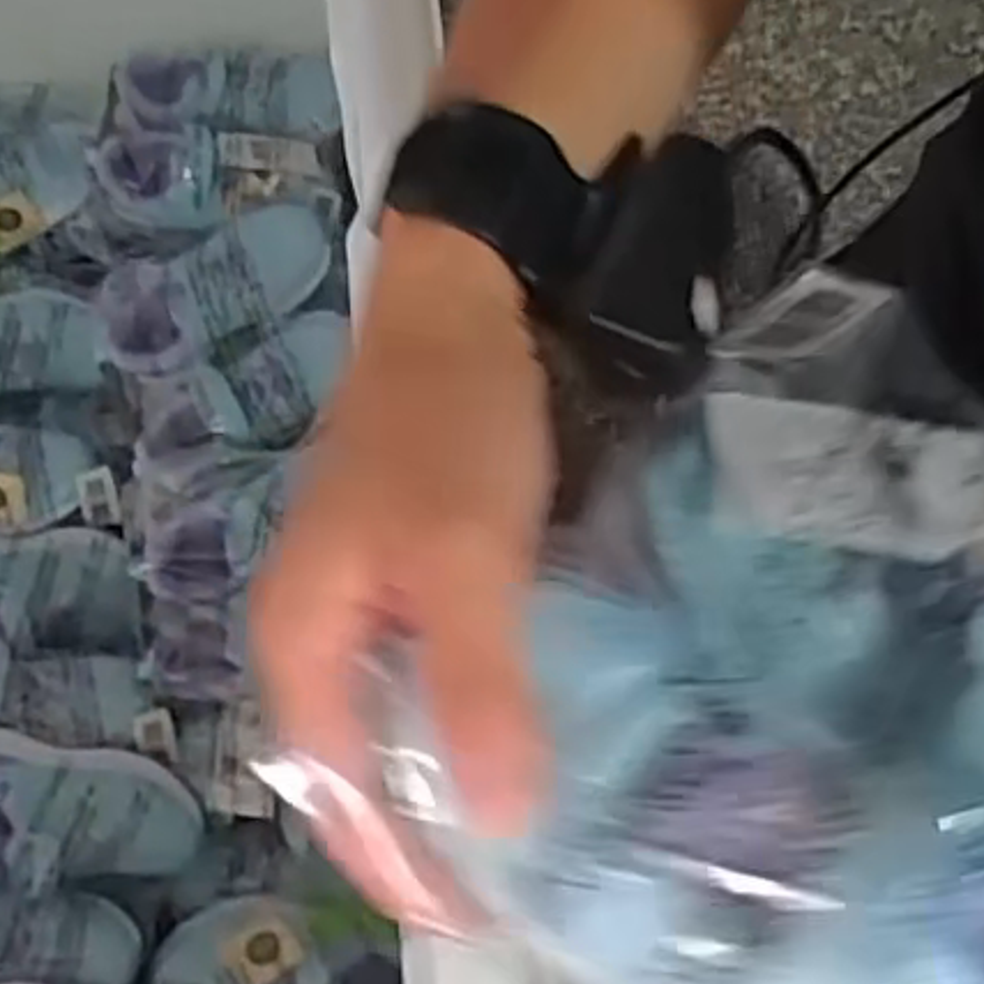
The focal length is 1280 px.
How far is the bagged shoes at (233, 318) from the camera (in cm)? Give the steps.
Edges: (265, 203), (265, 448)
True span ~ 18.3 cm
Span in pixels = 448 - 203 = 245 px
Depth = focal length * true span / span in pixels = 1280 * 18.3 / 245 = 95.6 cm
